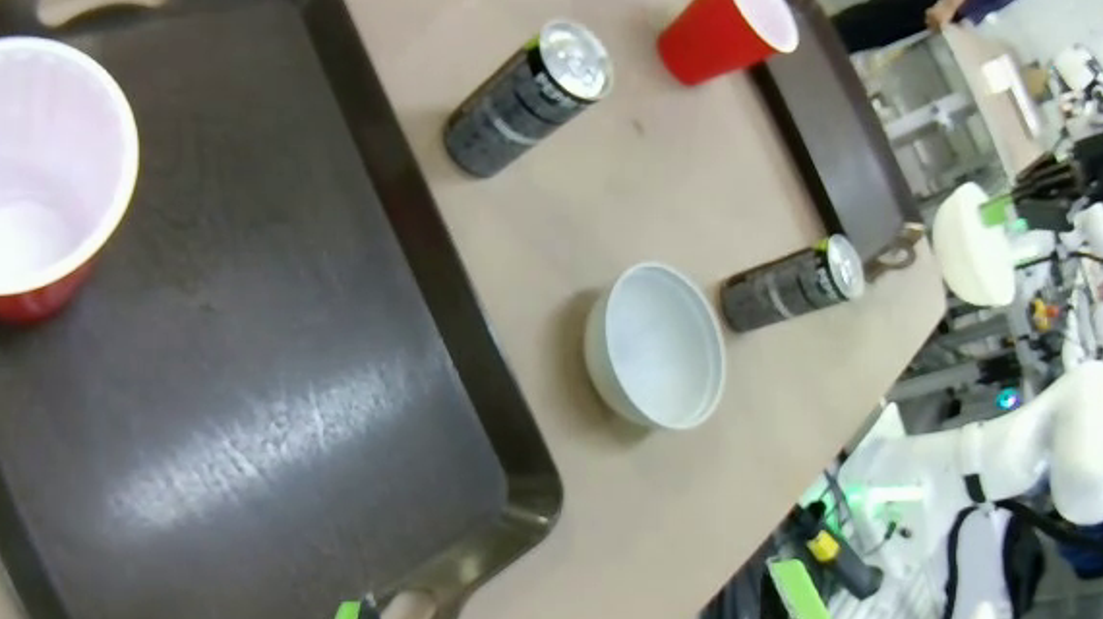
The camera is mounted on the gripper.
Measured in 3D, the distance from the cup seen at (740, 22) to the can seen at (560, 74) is 27 cm.
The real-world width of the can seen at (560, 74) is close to 5 cm.
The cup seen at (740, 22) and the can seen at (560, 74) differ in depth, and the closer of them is the can.
